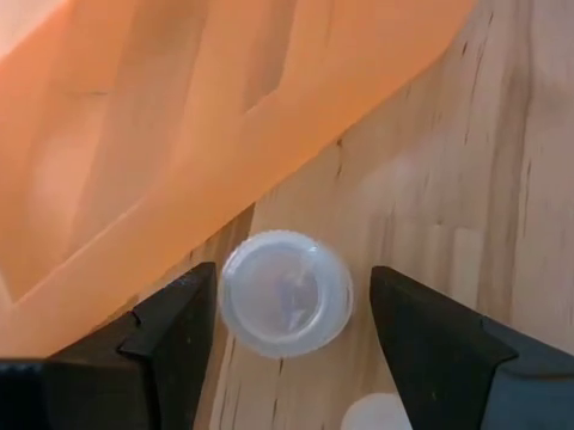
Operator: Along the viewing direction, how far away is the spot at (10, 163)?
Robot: The camera is 20.1 cm from the spot at (10, 163).
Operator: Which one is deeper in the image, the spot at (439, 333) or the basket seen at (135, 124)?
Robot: The farther one is the basket seen at (135, 124).
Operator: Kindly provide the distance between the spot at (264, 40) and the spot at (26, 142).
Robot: The distance is about 13.9 cm.
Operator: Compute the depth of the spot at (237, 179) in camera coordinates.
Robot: Its depth is about 17.3 cm.
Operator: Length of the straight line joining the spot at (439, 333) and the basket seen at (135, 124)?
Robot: Roughly 17.1 cm in a straight line.
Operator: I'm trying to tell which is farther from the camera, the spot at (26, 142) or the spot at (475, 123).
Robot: The more distant is the spot at (26, 142).
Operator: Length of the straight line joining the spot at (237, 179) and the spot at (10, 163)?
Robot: I get 13.2 cm.
